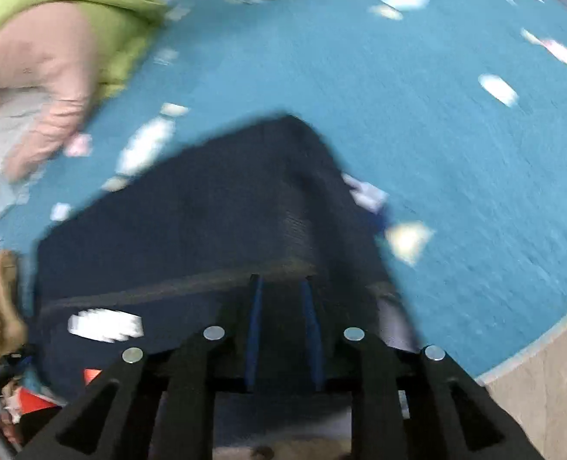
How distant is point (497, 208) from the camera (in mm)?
172

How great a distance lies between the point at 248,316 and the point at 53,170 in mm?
671

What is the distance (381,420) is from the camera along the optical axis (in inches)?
1.83

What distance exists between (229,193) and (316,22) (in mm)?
321

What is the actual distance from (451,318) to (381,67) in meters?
0.272

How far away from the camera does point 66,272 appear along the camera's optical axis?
295 millimetres

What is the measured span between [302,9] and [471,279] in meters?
0.480

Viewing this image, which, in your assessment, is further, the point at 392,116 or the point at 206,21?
the point at 206,21

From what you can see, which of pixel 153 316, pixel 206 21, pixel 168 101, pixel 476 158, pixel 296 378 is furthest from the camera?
pixel 206 21

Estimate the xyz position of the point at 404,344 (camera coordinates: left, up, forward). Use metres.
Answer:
(-0.087, -0.083, 0.165)

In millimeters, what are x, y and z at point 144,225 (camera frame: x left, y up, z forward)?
(153, 4, 266)

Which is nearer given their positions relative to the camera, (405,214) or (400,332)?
(400,332)

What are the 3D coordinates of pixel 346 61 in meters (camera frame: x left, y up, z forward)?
(-0.079, 0.207, 0.273)

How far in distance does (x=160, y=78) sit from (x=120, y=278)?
37.5 centimetres

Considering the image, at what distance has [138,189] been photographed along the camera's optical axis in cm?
28.8

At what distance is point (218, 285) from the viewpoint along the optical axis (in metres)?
0.214

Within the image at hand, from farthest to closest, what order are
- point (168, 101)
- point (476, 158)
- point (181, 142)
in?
point (168, 101) > point (181, 142) > point (476, 158)

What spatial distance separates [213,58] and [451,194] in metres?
0.403

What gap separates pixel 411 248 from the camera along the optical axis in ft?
0.620

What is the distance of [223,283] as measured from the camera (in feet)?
0.702

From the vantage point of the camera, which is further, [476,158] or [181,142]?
[181,142]

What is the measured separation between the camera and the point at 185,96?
0.345 meters

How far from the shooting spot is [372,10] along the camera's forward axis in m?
0.300
